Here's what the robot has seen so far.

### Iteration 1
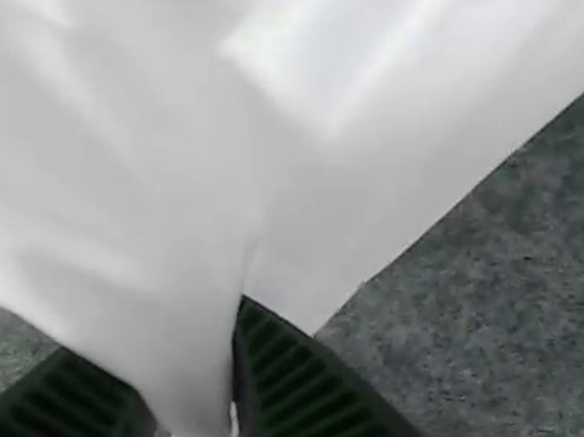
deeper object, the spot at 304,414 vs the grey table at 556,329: The grey table at 556,329.
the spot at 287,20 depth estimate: 13.3cm.

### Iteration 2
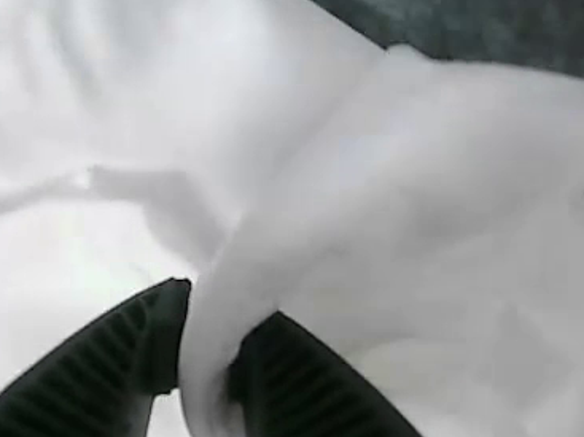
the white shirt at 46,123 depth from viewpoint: 14.4cm.
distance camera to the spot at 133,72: 14.1cm.
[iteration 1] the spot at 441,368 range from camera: 18.7cm.

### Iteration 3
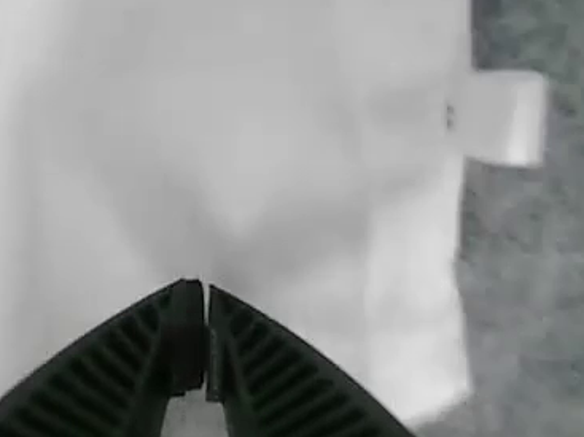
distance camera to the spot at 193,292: 12.8cm.
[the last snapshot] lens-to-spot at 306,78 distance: 12.9cm.

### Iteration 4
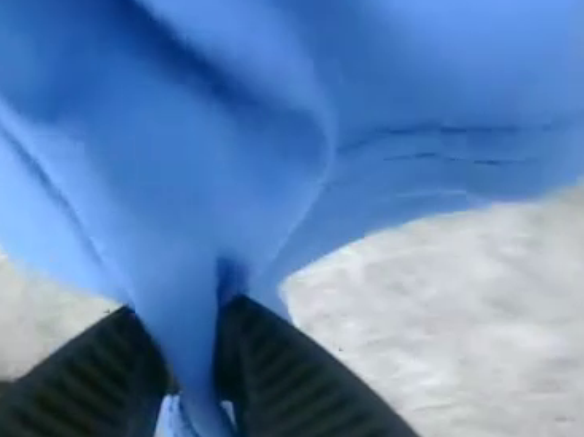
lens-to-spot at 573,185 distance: 17.9cm.
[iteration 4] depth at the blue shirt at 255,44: 13.9cm.
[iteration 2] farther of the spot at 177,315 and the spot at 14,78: The spot at 14,78.
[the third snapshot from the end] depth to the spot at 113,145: 14.5cm.
